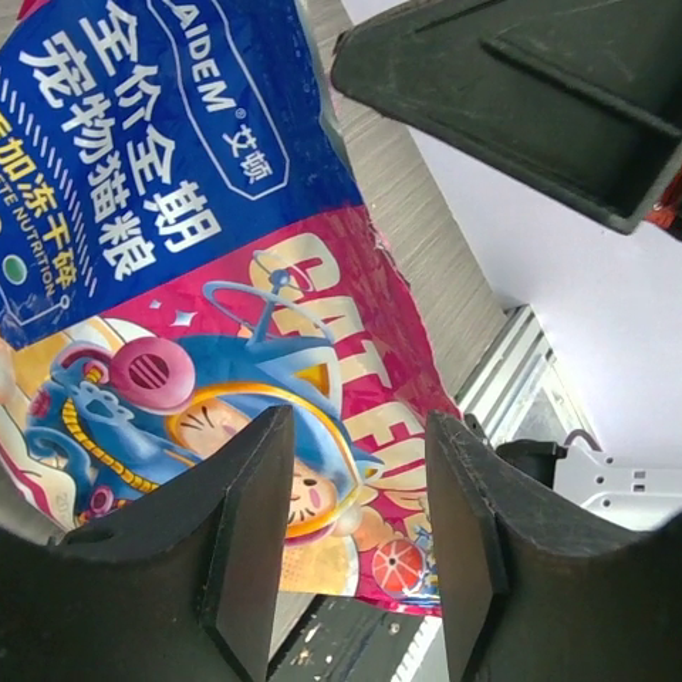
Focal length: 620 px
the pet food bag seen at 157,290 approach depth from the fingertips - 2.8 in
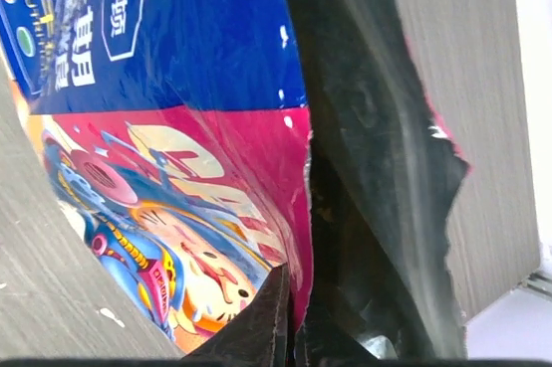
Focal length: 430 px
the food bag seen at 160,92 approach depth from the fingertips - 0.9 in
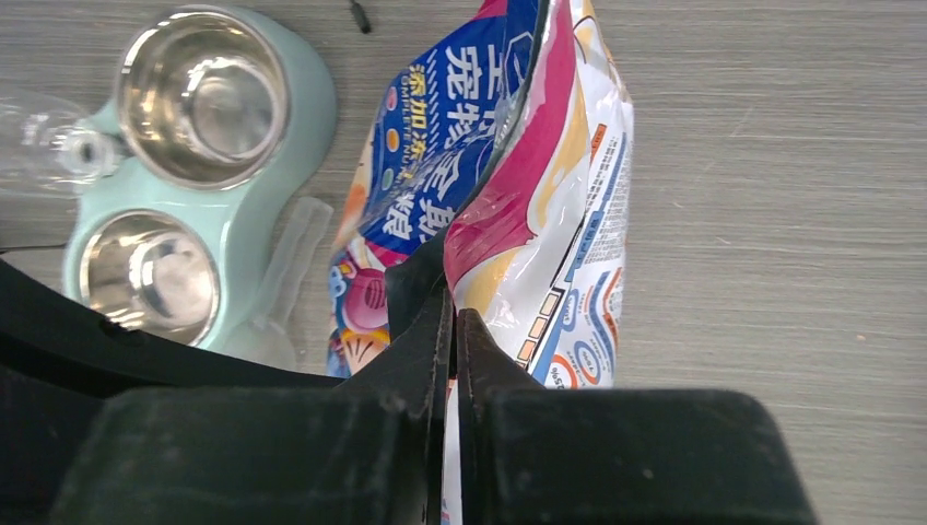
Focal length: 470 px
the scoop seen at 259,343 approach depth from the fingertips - 4.8 in
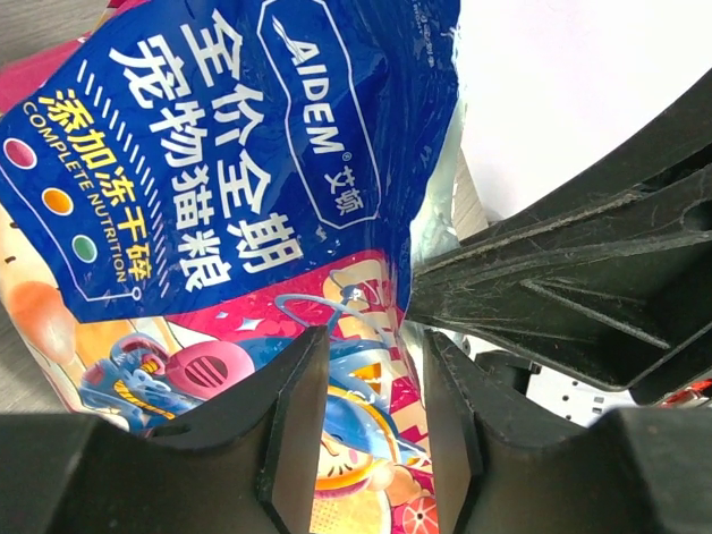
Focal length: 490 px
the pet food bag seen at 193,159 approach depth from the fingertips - 1.9 in
